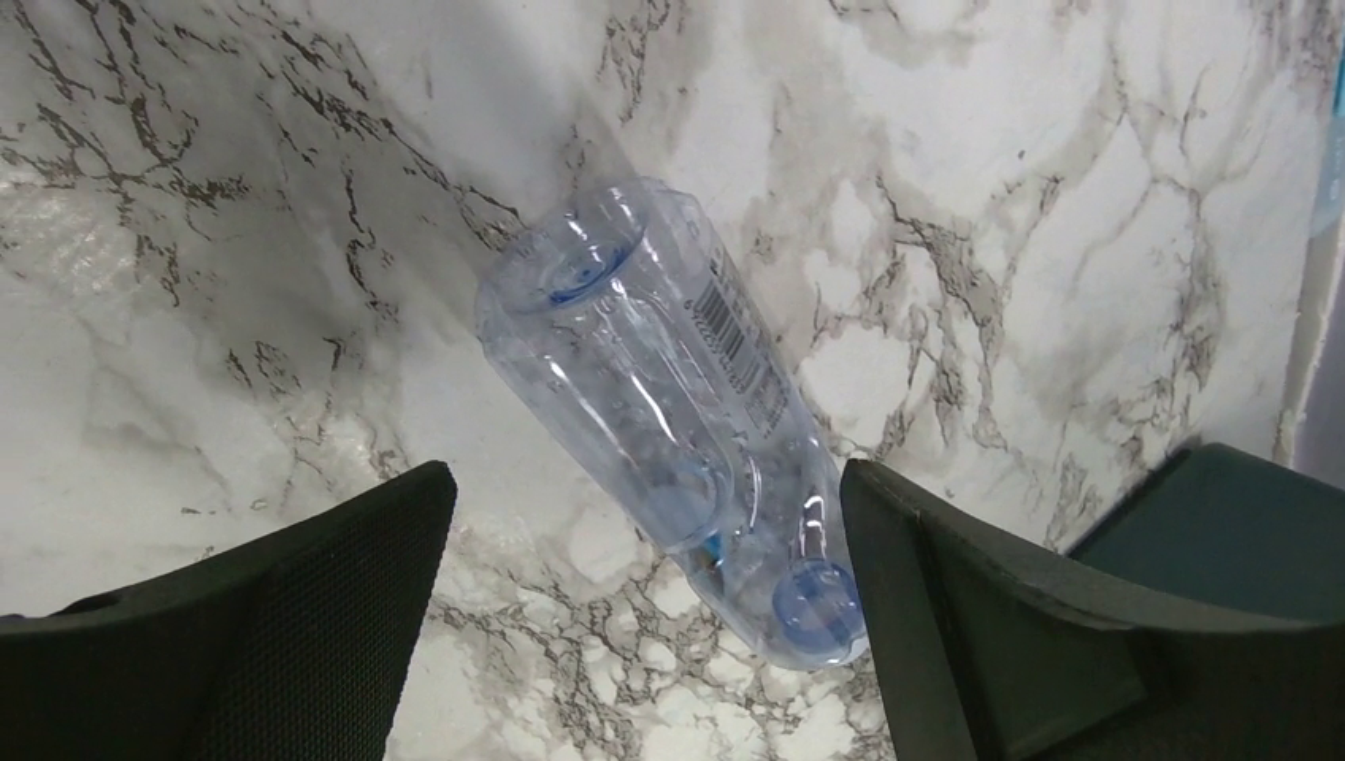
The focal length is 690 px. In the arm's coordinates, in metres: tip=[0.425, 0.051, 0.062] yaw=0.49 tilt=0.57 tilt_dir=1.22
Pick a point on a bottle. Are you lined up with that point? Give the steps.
Bottle: pixel (628, 344)
Where the gripper would land: (577, 385)
Offset right in the image ≈ 0.017 m
Offset up in the image ≈ 0.008 m
Image right, in the arm's axes = (cos(yaw), sin(yaw)) = (cos(0.49), sin(0.49)) = (0.882, 0.471)
Image up, in the arm's axes = (-sin(yaw), cos(yaw)) = (-0.471, 0.882)
Move = offset right · image right + offset up · image up = 0.017 · (0.882, 0.471) + 0.008 · (-0.471, 0.882) = (0.011, 0.015) m
Target = tip + move = (0.425, 0.051) + (0.011, 0.015) = (0.436, 0.066) m
Distance to move = √(0.011² + 0.015²) = 0.019 m
Lined up (within 0.02 m)? 0.019 < 0.02, so yes
